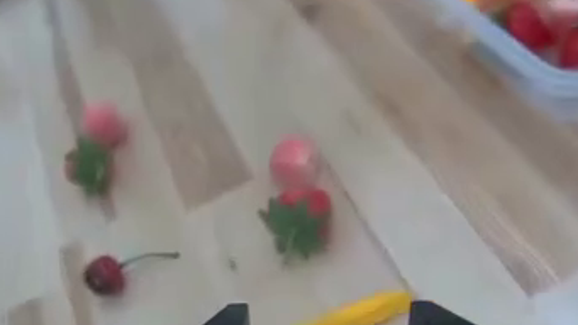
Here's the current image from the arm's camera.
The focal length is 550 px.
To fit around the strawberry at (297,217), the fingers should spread 3 centimetres.
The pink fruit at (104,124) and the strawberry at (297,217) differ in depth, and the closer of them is the strawberry.
